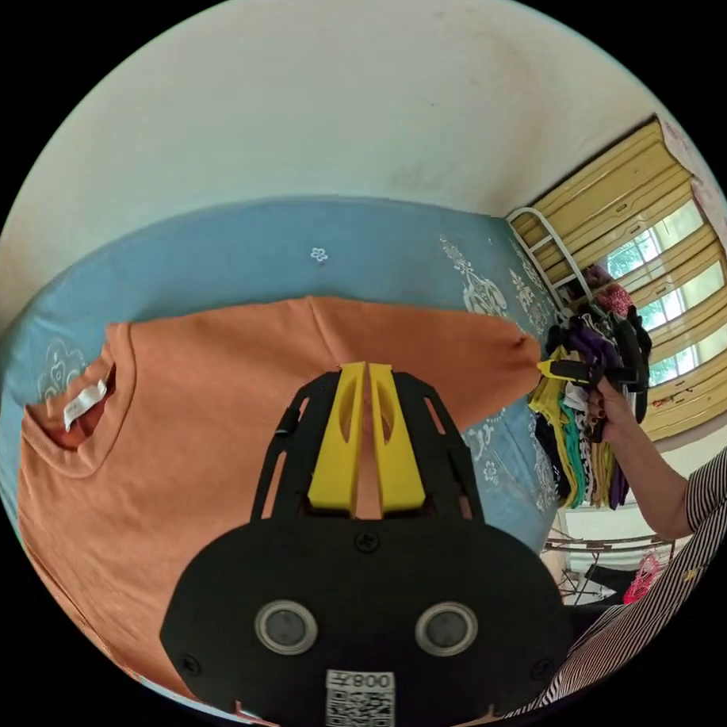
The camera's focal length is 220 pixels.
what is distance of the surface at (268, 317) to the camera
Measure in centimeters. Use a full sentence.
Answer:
In camera coordinates, the surface at (268, 317) has a depth of 23.3 centimeters.
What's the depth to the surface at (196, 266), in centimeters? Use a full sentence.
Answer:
The depth of the surface at (196, 266) is 22.6 centimeters.
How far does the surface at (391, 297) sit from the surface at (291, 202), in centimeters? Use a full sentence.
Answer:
Going straight from the surface at (291, 202) to the surface at (391, 297) covers 25.5 centimeters.
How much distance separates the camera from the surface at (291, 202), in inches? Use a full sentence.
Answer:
The surface at (291, 202) is at a depth of 13.1 inches.
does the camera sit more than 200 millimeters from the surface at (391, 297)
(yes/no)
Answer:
yes
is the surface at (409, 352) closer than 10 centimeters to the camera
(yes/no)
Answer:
no
